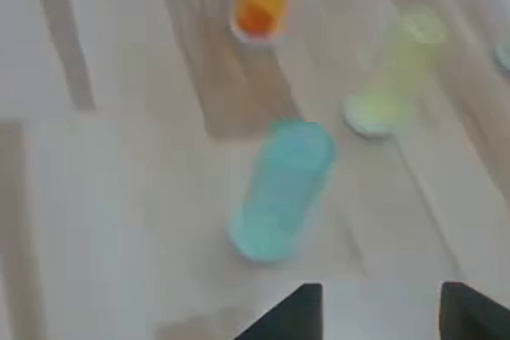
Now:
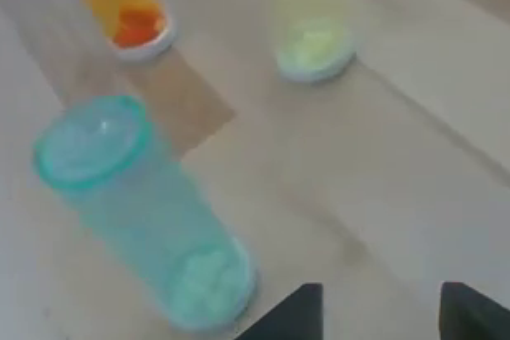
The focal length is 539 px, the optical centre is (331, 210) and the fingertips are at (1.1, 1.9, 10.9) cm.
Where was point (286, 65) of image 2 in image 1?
[349, 112]
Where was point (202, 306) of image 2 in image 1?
[264, 247]
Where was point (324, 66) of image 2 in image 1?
[374, 129]
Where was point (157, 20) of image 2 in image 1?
[272, 27]
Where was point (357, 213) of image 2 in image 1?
[363, 233]
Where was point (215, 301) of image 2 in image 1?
[269, 245]
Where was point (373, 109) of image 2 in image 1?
[392, 173]
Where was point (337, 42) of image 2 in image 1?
[386, 117]
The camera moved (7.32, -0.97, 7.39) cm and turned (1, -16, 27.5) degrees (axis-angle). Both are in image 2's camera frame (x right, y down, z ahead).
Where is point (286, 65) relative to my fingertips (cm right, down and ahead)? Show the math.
Match in image 1: (349, 112)
Lens distortion: small
With the camera's turn undone = (349, 112) rotated by (-1, 16, -27.5) degrees = (451, 84)
Disparity in x = 451 - 286 = 165 px
Pixels from centre = 451 - 331 = 120 px
Depth = (focal length * move right - pixels from centre * move ahead) / disparity = (539 * 7.32 - 120 * 7.39) / 165 = (3945.48 - 886.8) / 165 = 3058.68 / 165 = 18.5 cm
Right of the camera = (x - centre x) * depth / focal length = (286 - 331) * 18.5 / 539 = -1.5 cm
Down from the camera = (y - centre y) * depth / focal length = (65 - 210) * 18.5 / 539 = -5.0 cm
From the fingertips = (right, down, depth) - fingertips = (-1.5, -5.0, 18.5) - (1.1, 1.9, 10.9) = (-2.6, -6.9, 7.6) cm
Is that point where the fingertips would close? no
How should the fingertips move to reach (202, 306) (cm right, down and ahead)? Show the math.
Match in image 1: (264, 247)
Lens distortion: small
With the camera's turn undone = (264, 247) rotated by (-1, 16, -27.5) degrees = (437, 248)
Disparity in x = 437 - 202 = 235 px
Pixels from centre = 437 - 331 = 106 px
Depth = (focal length * move right - pixels from centre * move ahead) / disparity = (539 * 7.32 - 106 * 7.39) / 235 = (3945.48 - 783.34) / 235 = 3162.14 / 235 = 13.5 cm
Right of the camera = (x - centre x) * depth / focal length = (202 - 331) * 13.5 / 539 = -3.2 cm
Down from the camera = (y - centre y) * depth / focal length = (306 - 210) * 13.5 / 539 = 2.4 cm
From the fingertips = (right, down, depth) - fingertips = (-3.2, 2.4, 13.5) - (1.1, 1.9, 10.9) = (-4.3, 0.5, 2.6) cm
Is that point where the fingertips would close? no
